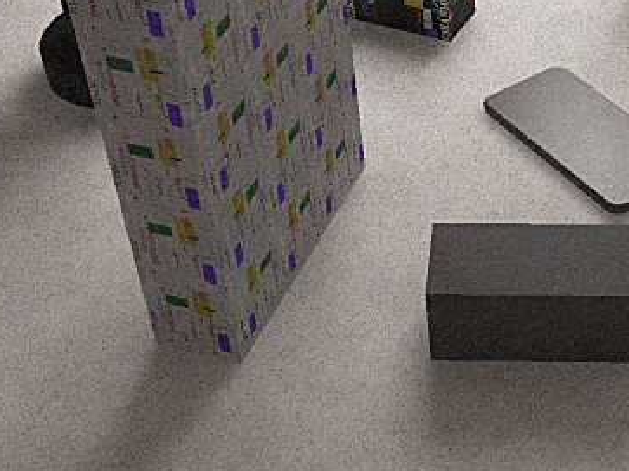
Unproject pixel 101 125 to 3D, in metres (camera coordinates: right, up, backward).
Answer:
(-0.113, 0.059, -0.780)

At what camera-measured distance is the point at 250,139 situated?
2.686 ft

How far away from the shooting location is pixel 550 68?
104.8cm

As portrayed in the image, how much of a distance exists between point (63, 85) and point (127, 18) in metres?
0.370

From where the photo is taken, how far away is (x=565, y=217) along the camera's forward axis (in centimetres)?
93.7

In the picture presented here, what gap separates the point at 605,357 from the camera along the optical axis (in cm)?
83.5

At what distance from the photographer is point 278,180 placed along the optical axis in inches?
34.08

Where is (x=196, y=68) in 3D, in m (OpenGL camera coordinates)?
(-0.060, 0.086, -0.743)

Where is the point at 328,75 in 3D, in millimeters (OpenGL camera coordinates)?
(9, 101, -903)

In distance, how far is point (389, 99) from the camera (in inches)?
41.50

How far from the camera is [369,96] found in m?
1.060

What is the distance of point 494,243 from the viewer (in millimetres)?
845

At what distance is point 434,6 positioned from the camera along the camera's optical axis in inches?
42.73
